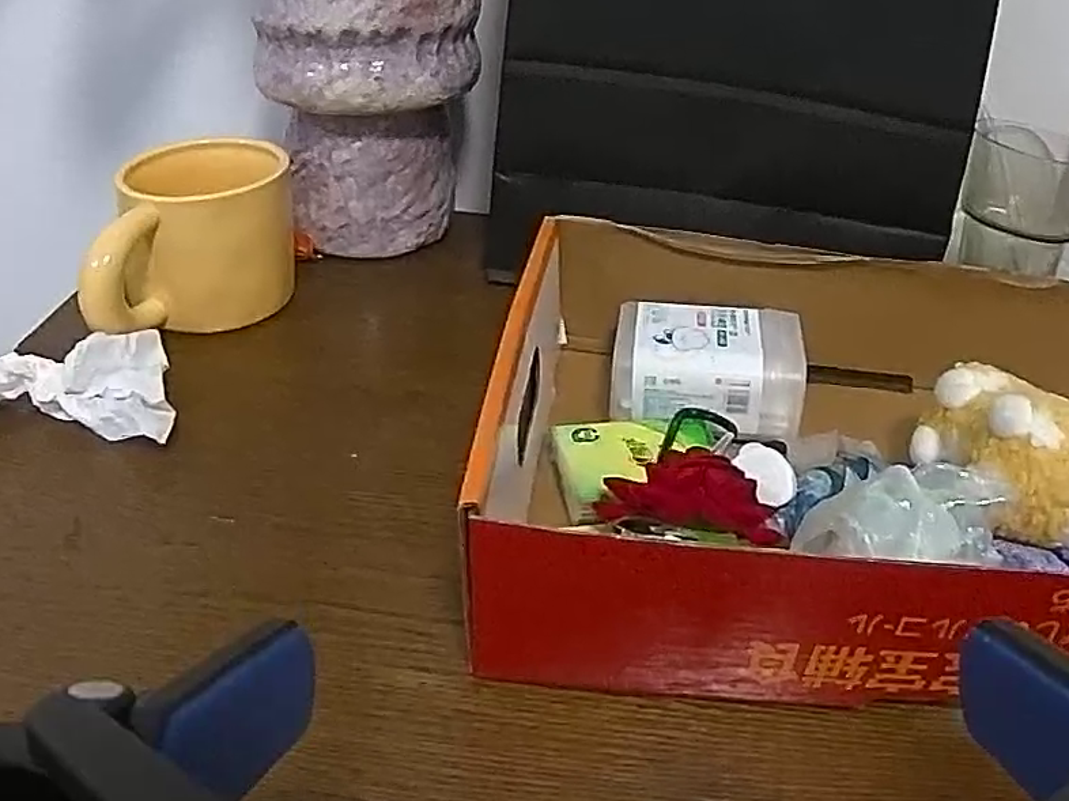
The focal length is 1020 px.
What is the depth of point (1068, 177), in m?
0.564
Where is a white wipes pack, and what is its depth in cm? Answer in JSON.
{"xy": [707, 359], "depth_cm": 43.2}
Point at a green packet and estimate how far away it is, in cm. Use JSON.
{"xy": [605, 454], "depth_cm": 40.1}
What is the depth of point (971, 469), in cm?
37.5
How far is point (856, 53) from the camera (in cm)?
49.9
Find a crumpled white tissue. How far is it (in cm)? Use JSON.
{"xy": [75, 386], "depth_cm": 41.4}
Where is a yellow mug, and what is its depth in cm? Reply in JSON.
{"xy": [197, 237], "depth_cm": 46.4}
